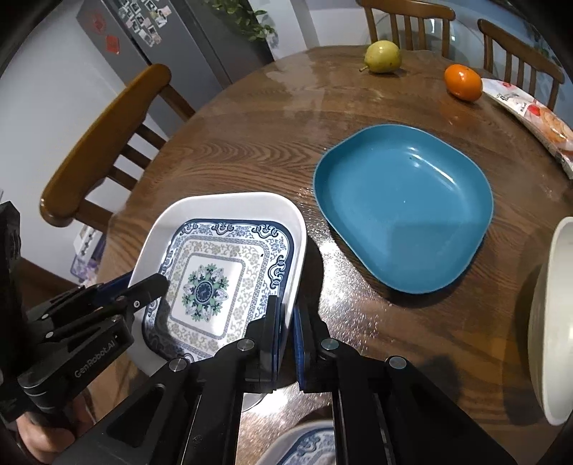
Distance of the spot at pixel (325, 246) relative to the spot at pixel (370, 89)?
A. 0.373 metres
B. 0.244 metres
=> B
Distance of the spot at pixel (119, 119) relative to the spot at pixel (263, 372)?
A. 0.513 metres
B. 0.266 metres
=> A
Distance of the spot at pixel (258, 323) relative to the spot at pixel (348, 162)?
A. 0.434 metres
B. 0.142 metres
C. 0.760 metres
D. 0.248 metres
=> B
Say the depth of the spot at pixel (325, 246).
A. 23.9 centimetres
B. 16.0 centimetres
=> B
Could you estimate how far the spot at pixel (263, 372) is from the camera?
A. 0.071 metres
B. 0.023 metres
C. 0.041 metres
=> A
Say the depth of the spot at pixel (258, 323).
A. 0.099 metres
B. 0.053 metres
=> A
